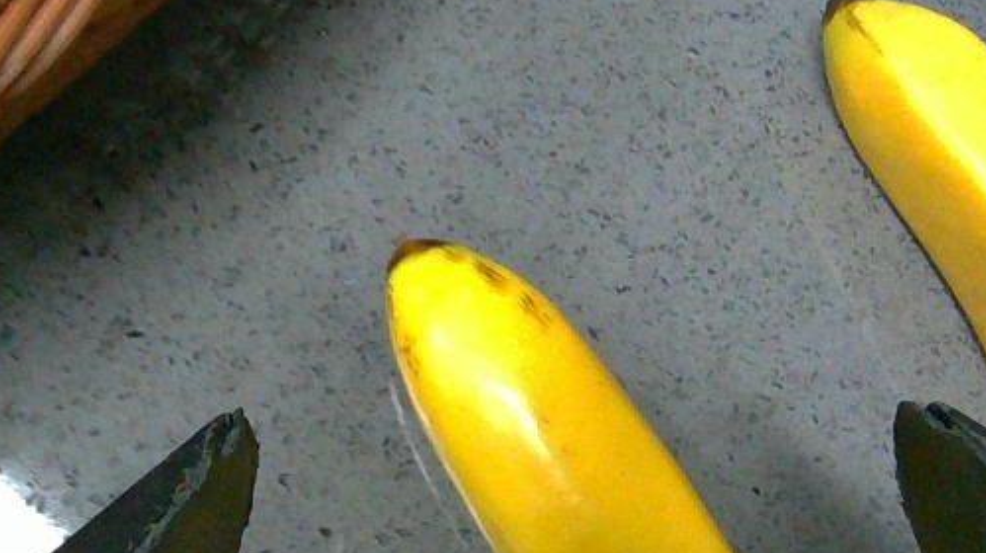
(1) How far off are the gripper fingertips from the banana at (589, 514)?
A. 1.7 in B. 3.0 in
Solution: A.
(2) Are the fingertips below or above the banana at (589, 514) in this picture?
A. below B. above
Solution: B.
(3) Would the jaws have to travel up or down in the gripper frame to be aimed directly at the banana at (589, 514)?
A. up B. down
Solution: B.
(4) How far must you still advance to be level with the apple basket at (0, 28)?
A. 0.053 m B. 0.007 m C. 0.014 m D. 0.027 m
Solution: A.
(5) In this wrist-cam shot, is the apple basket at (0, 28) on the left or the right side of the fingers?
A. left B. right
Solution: A.
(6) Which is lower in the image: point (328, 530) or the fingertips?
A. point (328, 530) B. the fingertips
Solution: A.
